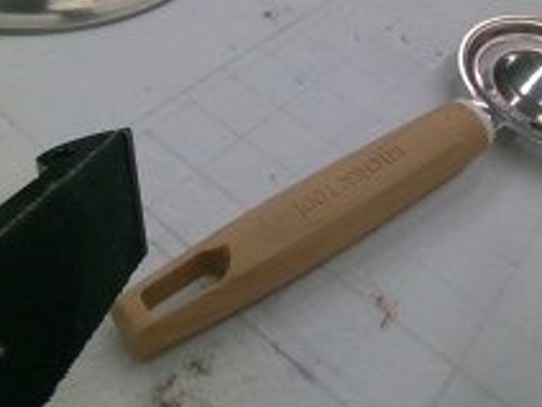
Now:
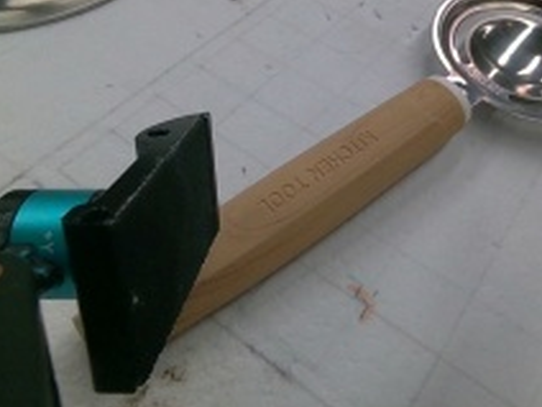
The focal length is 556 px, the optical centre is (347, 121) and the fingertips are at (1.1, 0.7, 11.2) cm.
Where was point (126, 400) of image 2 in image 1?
[153, 388]
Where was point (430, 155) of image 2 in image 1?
[453, 175]
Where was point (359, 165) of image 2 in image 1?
[387, 177]
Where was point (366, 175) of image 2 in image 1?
[393, 188]
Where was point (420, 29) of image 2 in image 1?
[445, 55]
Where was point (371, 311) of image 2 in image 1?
[392, 319]
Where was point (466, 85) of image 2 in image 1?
[489, 110]
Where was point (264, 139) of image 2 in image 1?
[293, 149]
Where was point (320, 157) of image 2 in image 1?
[350, 168]
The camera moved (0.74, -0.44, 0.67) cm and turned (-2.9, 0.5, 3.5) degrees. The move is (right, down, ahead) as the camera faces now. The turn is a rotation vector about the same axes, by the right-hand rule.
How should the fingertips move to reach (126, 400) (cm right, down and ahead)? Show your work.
Match in image 1: (153, 388)
Lens distortion: small
With the camera's turn undone = (153, 388) rotated by (2.9, -0.5, -3.5) degrees = (168, 366)
Disparity in x = 168 - 126 = 42 px
Pixels from centre = 168 - 347 = -179 px
Depth = (focal length * move right - pixels from centre * move ahead) / disparity = (556 * 0.74 - (-179) * 0.67) / 42 = (411.44 - (-119.93)) / 42 = 531.37 / 42 = 12.7 cm
Right of the camera = (x - centre x) * depth / focal length = (126 - 347) * 12.7 / 556 = -5.0 cm
Down from the camera = (y - centre y) * depth / focal length = (400 - 121) * 12.7 / 556 = 6.4 cm
Offset = (right, down, depth) - fingertips = (-5.0, 6.4, 12.7) - (1.1, 0.7, 11.2) = (-6.1, 5.7, 1.5) cm
Between the fingers? no
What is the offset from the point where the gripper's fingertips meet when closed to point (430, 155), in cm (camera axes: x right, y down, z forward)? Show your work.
Match in image 1: (453, 175)
Lens distortion: small
With the camera's turn undone = (453, 175) rotated by (2.9, -0.5, -3.5) degrees = (450, 140)
Disparity in x = 450 - 430 = 20 px
Pixels from centre = 450 - 347 = 103 px
Depth = (focal length * move right - pixels from centre * move ahead) / disparity = (556 * 0.74 - 103 * 0.67) / 20 = (411.44 - 69.01) / 20 = 342.43 / 20 = 17.1 cm
Right of the camera = (x - centre x) * depth / focal length = (430 - 347) * 17.1 / 556 = 2.6 cm
Down from the camera = (y - centre y) * depth / focal length = (155 - 121) * 17.1 / 556 = 1.0 cm
Offset = (right, down, depth) - fingertips = (2.6, 1.0, 17.1) - (1.1, 0.7, 11.2) = (1.5, 0.3, 5.9) cm
Between the fingers? no
